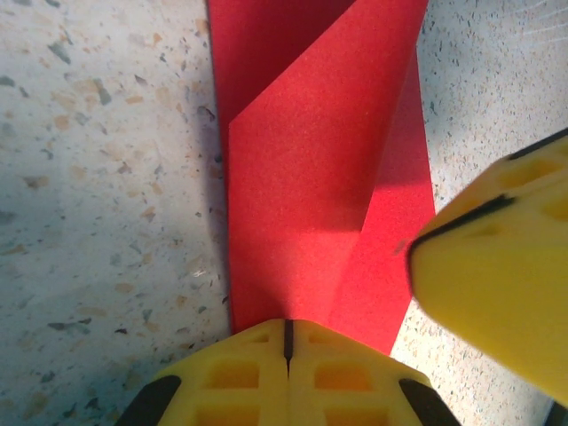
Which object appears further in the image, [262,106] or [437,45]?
[437,45]

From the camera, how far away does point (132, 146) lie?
0.226 ft

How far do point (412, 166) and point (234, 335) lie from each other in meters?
0.094

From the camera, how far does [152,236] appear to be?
0.237 ft

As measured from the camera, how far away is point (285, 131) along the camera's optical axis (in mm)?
81

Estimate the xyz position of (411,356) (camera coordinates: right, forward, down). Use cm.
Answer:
(5.5, 14.8, 6.2)

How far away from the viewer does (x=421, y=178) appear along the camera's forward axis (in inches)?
5.41

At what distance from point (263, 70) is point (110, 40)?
33mm

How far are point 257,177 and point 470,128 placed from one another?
0.479 feet

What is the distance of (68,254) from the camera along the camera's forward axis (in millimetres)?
62

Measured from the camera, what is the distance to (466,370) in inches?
7.46

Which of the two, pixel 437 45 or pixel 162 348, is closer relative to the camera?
pixel 162 348

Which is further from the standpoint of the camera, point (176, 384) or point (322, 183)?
point (322, 183)

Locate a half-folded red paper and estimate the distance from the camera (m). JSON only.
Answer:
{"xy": [301, 177], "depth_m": 0.085}

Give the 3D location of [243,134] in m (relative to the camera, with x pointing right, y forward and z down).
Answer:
(-0.009, 0.078, -0.018)

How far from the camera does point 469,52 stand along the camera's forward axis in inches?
6.78

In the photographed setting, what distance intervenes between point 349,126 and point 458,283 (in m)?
0.046

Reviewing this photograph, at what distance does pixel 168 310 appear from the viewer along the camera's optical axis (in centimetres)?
7.5
